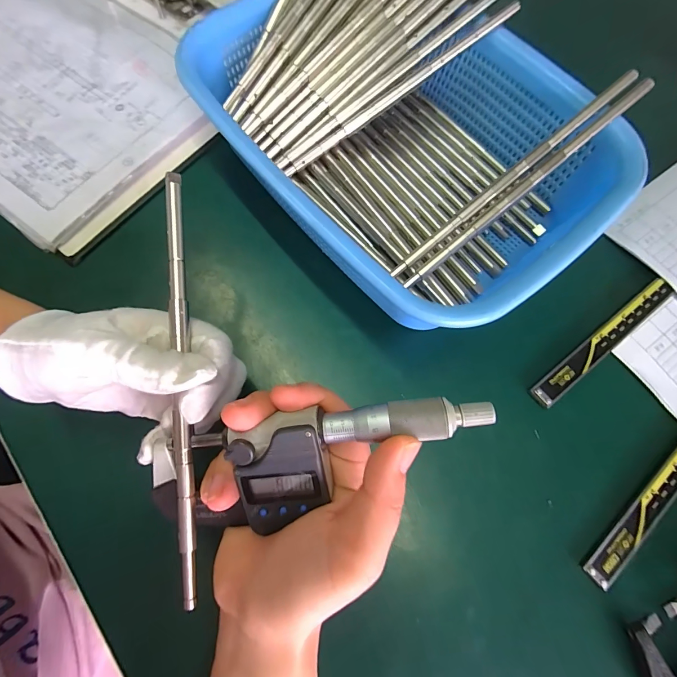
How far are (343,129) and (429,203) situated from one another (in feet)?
0.28

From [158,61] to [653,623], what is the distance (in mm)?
541

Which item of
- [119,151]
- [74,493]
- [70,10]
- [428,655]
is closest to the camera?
[428,655]

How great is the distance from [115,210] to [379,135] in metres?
0.23

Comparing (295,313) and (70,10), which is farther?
(70,10)

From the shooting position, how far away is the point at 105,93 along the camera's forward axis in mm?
300

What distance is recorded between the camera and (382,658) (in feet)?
0.68

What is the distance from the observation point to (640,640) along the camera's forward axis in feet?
0.67

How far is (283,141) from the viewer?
10.46 inches

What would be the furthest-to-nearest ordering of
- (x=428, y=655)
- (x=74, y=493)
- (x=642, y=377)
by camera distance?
(x=642, y=377) → (x=74, y=493) → (x=428, y=655)

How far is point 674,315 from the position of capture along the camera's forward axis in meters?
0.27

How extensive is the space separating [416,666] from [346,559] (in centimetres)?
12.9

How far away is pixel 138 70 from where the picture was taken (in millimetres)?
309

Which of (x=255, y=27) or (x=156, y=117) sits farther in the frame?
(x=156, y=117)

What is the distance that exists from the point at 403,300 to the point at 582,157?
0.19m

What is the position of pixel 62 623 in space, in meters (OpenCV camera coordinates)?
(-0.209, 0.215, 0.267)

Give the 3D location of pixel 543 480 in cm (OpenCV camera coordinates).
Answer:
(13.4, 9.3, 23.8)

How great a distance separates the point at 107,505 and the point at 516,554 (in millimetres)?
265

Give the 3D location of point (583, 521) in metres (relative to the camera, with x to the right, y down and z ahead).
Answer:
(0.153, 0.115, 0.229)

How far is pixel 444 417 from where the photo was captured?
15.4 centimetres

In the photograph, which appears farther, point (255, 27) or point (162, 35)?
point (162, 35)

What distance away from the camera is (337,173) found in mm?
273

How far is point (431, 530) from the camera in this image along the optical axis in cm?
23.3
